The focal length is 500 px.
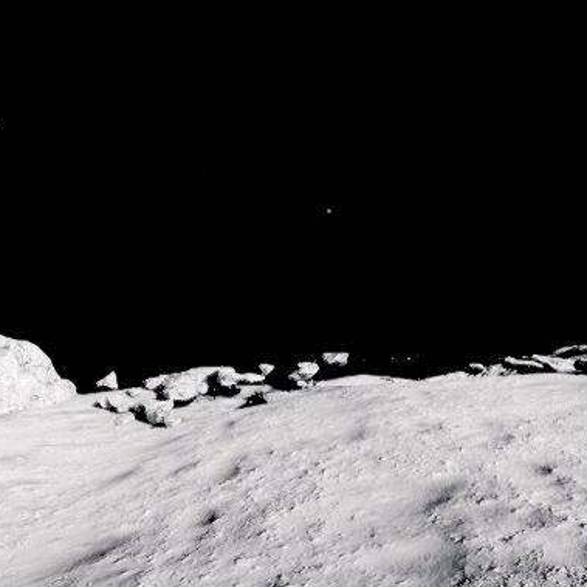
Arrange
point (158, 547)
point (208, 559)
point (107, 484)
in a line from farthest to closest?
point (107, 484) → point (158, 547) → point (208, 559)

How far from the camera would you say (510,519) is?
4816mm

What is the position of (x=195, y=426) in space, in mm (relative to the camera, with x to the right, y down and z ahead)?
(-2199, 3056, 10563)

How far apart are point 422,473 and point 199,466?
3578mm

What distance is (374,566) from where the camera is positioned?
164 inches

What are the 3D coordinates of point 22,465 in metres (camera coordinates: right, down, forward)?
(-5.27, 3.39, 8.75)

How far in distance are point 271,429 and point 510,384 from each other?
516 cm

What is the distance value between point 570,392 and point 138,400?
10.6m

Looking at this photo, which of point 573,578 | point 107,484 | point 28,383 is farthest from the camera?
point 28,383

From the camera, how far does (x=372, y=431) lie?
8.24 meters

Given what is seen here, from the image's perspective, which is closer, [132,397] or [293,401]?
[293,401]

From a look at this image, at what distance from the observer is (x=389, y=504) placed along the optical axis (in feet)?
18.6

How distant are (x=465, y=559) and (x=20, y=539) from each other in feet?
18.7

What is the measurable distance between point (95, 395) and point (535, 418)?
11774mm

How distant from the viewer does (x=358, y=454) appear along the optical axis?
731 centimetres

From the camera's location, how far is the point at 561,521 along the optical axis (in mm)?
4622

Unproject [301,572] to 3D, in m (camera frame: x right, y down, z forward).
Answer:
(0.06, 2.57, 4.25)

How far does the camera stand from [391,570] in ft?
13.3

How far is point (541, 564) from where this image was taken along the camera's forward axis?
3800 millimetres

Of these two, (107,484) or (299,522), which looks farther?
(107,484)

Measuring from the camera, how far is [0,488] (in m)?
7.65

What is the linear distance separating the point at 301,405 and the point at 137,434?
389cm
